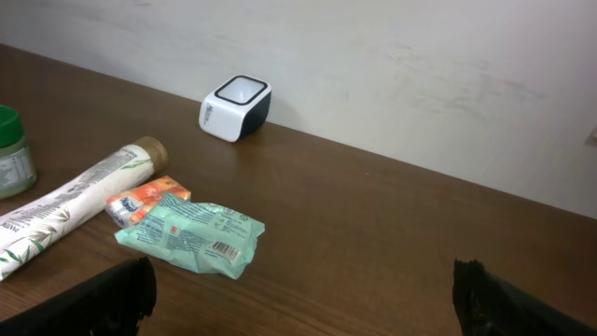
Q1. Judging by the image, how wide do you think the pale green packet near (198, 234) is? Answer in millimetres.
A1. Roughly 63 millimetres.

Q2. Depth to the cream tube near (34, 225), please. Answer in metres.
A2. Roughly 0.267 metres.

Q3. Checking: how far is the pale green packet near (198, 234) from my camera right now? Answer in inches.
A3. Roughly 11.4 inches.

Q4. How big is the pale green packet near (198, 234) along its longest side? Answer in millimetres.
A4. Roughly 108 millimetres.

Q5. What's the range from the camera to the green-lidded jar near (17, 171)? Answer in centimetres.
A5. Roughly 31.9 centimetres.

